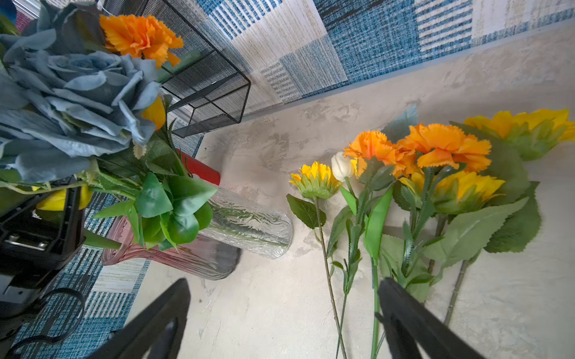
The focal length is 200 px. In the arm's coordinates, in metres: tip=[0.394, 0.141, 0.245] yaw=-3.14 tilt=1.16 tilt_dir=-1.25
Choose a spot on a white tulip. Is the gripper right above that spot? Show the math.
White tulip: at (342, 165)
Spot straight below the gripper: (392, 312)
Error right in the picture ~ -0.013 m
Error up in the picture ~ 0.182 m
Picture right, in the arm's axes = (cos(yaw), sin(yaw)) = (cos(-3.14), sin(-3.14)) = (-1.000, -0.002)
Picture up, in the arm's axes = (-sin(yaw), cos(yaw)) = (0.002, -1.000)
Move = error right * picture right + error up * picture up = -0.013 * (-1.000, -0.002) + 0.182 * (0.002, -1.000) = (0.013, -0.182) m
Target = tip + move = (0.394, 0.141) + (0.013, -0.182) = (0.407, -0.041) m
Length of the move = sqrt(0.013**2 + (-0.182)**2) = 0.182 m
Lined up (within 0.02 m)? 0.182 >= 0.02, so no
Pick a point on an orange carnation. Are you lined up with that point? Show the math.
Orange carnation: at (140, 34)
Spot straight below the gripper: (392, 312)
Error right in the picture ~ -0.106 m
Error up in the picture ~ 0.203 m
Picture right, in the arm's axes = (cos(yaw), sin(yaw)) = (cos(-3.14), sin(-3.14)) = (-1.000, -0.002)
Picture up, in the arm's axes = (-sin(yaw), cos(yaw)) = (0.002, -1.000)
Move = error right * picture right + error up * picture up = -0.106 * (-1.000, -0.002) + 0.203 * (0.002, -1.000) = (0.106, -0.203) m
Target = tip + move = (0.394, 0.141) + (0.106, -0.203) = (0.500, -0.062) m
Length of the move = sqrt(0.106**2 + (-0.203)**2) = 0.229 m
Lined up (within 0.02 m)? 0.229 >= 0.02, so no
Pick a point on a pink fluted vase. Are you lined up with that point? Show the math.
Pink fluted vase: at (174, 258)
Spot straight below the gripper: (392, 312)
Error right in the picture ~ -0.310 m
Error up in the picture ~ 0.075 m
Picture right, in the arm's axes = (cos(yaw), sin(yaw)) = (cos(-3.14), sin(-3.14)) = (-1.000, -0.002)
Picture up, in the arm's axes = (-sin(yaw), cos(yaw)) = (0.002, -1.000)
Move = error right * picture right + error up * picture up = -0.310 * (-1.000, -0.002) + 0.075 * (0.002, -1.000) = (0.310, -0.074) m
Target = tip + move = (0.394, 0.141) + (0.310, -0.074) = (0.704, 0.067) m
Length of the move = sqrt(0.310**2 + (-0.074)**2) = 0.319 m
Lined up (within 0.02 m)? 0.319 >= 0.02, so no
